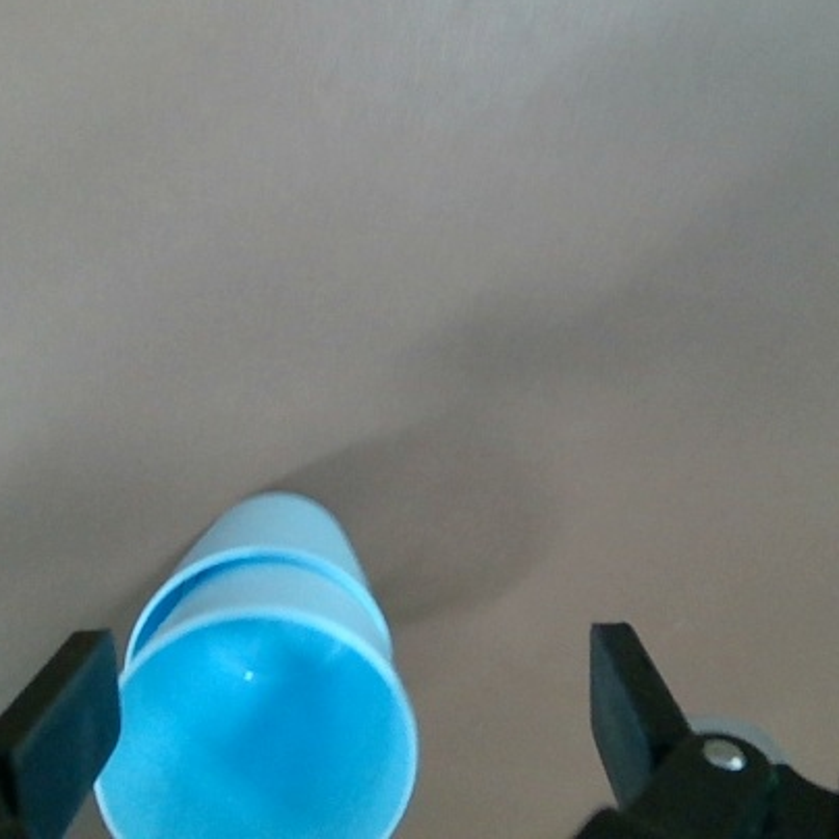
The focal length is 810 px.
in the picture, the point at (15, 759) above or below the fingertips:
below
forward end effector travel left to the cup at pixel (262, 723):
8.5 cm
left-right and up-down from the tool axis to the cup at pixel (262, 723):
left: 3.6 cm and down: 7.2 cm
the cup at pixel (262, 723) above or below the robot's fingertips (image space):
below
